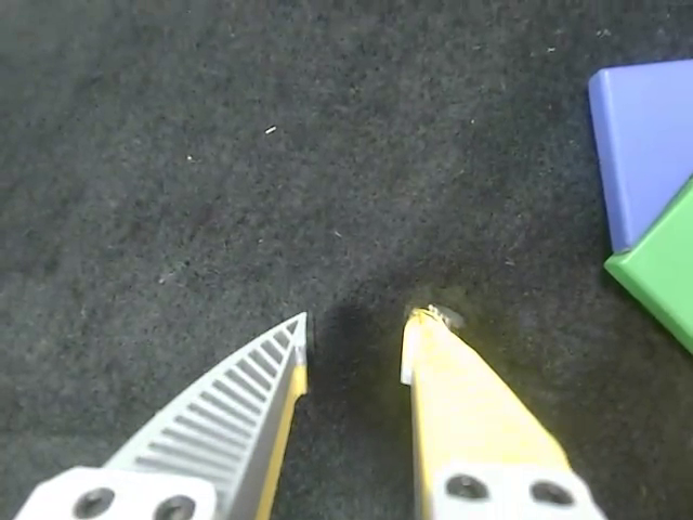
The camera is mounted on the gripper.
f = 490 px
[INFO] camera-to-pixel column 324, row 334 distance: 14 cm
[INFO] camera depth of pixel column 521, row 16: 13 cm
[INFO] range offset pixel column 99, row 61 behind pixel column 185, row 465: 6 cm
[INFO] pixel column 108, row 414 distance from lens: 14 cm
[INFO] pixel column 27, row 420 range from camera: 14 cm
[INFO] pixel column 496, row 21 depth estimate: 14 cm
